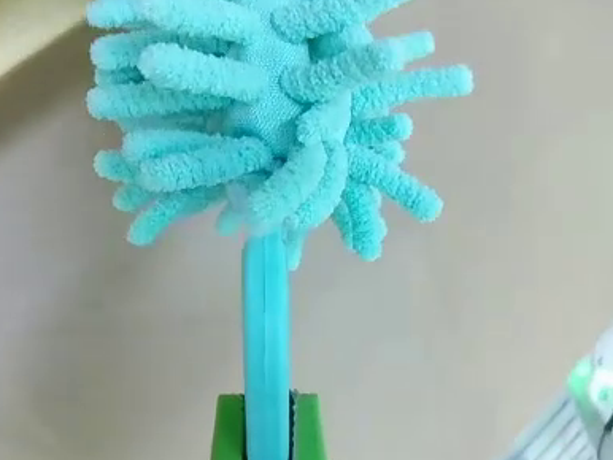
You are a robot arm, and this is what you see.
* **distance camera to point <339, 427> (cm):** 37.2
* **point <57, 256> z distance from camera (cm):** 30.0
* **distance from camera to point <61, 264> (cm):** 30.0
* **Distance (point <204, 425>, point <57, 256>) (cm):** 13.7
